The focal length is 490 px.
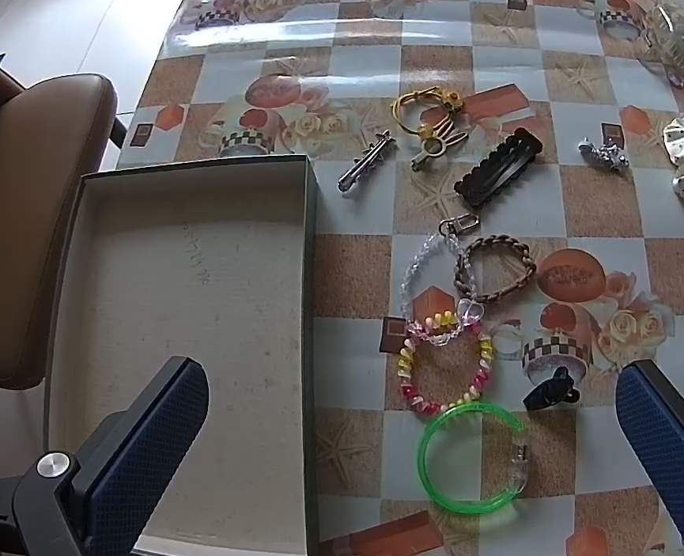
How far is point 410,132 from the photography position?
37.4cm

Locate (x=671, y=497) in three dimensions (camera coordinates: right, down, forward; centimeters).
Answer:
(6.4, 4.8, 7.6)

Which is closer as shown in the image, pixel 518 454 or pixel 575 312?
pixel 518 454

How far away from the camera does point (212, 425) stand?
13.18 inches

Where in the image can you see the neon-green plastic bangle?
(472, 460)

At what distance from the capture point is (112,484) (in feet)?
0.26

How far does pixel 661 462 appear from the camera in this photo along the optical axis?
0.08 meters

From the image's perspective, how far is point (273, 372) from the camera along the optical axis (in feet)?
1.12

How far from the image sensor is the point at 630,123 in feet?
1.17

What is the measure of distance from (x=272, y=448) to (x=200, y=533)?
0.296 ft

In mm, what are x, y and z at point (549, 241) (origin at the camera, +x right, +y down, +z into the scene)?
(154, -25, 340)

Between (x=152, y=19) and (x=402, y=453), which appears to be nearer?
(x=402, y=453)

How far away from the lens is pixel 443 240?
1.160ft

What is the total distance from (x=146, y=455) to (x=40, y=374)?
1.968 ft

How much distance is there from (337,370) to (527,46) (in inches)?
13.23

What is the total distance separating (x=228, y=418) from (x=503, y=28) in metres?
0.42

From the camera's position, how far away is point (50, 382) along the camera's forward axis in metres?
0.33

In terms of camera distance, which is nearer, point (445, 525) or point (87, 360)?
point (445, 525)
